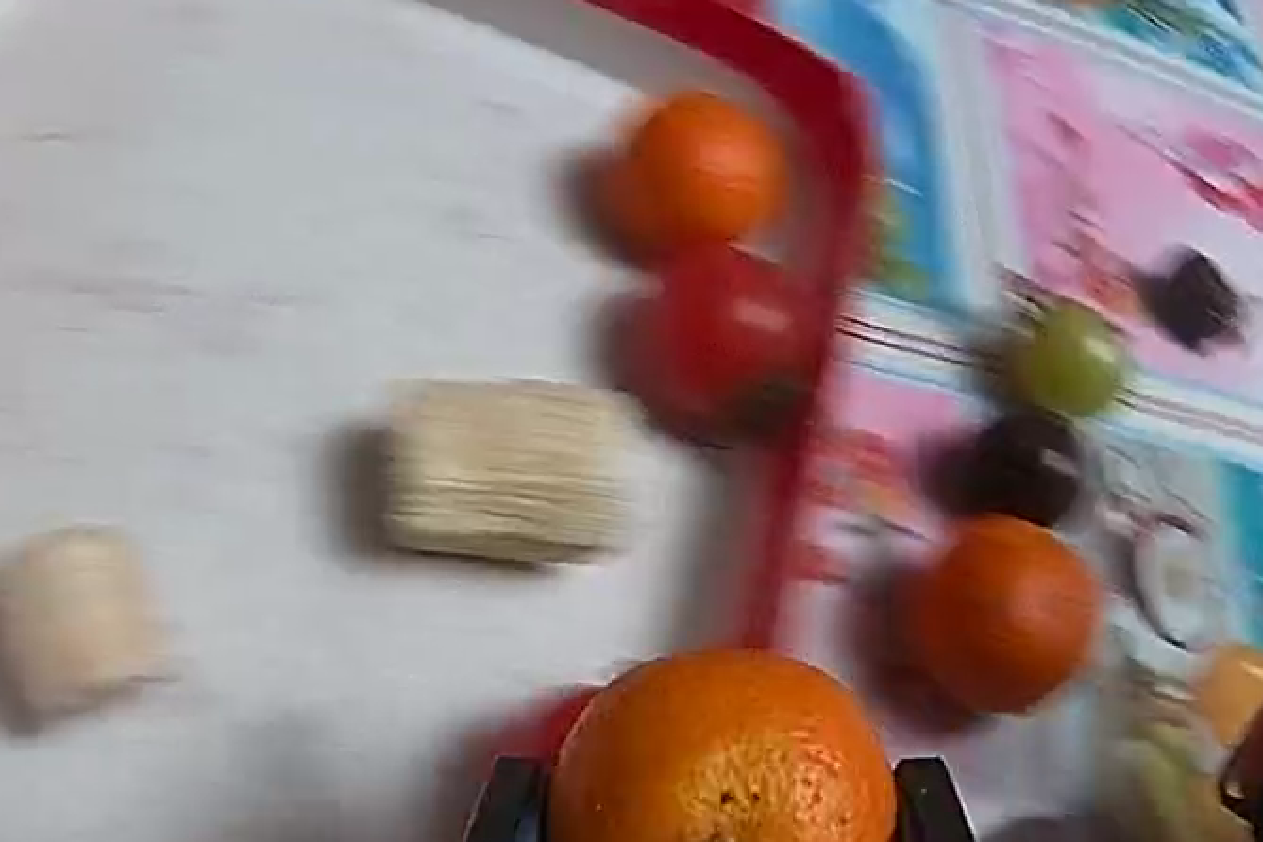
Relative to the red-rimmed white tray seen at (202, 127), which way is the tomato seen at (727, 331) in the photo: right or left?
Right
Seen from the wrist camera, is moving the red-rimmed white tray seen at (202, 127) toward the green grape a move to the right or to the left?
Right
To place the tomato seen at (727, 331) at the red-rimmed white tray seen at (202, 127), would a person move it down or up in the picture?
Up
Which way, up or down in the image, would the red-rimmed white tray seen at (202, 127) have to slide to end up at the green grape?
Down
